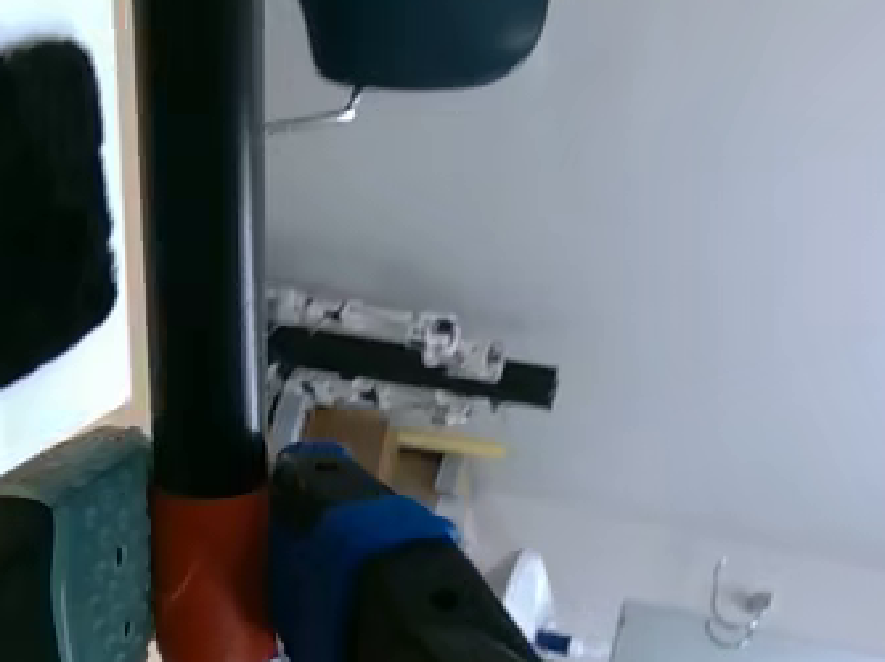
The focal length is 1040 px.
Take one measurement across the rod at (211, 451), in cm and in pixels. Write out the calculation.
Real size ≈ 1.3 cm
Edges: (155, 453), (266, 451)
Size in the image = √((266 − 155)² + (453 − 451)²) = 111 px
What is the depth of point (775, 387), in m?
1.979
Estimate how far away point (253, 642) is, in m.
0.122
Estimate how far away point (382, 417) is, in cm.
232.3
